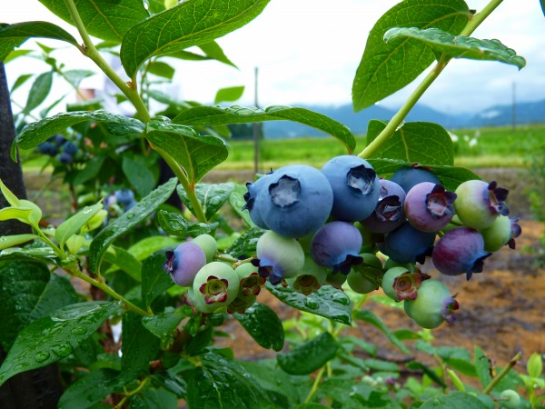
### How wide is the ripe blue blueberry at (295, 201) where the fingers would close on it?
1.6 cm

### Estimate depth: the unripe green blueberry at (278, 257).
17.0 cm

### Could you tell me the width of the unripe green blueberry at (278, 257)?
1.1 cm

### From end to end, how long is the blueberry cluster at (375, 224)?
5.9 cm

